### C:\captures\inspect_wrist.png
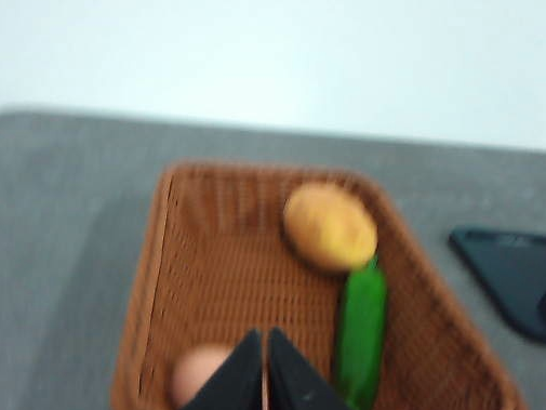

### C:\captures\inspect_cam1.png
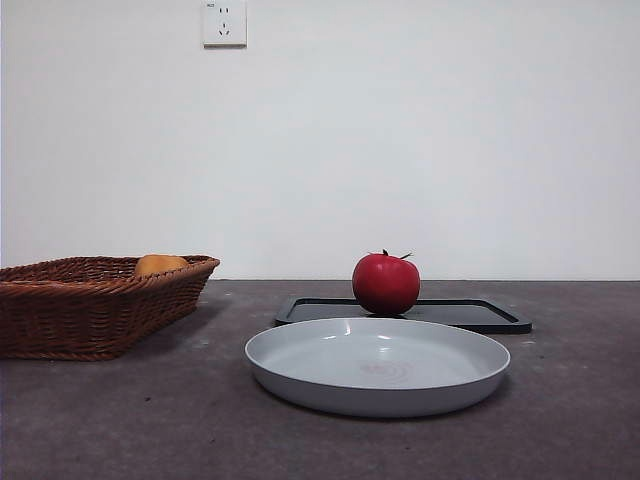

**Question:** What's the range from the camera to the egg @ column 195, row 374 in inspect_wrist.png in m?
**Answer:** Looks like 0.251 m.

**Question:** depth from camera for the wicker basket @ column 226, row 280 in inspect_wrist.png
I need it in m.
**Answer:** 0.386 m from the camera.

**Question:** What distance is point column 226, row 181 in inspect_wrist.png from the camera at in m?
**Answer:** Depth: 0.440 m.

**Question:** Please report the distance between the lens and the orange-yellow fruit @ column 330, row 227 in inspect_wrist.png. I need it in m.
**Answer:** That's 0.375 m.

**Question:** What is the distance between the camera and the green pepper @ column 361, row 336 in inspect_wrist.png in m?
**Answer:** 0.306 m or so.

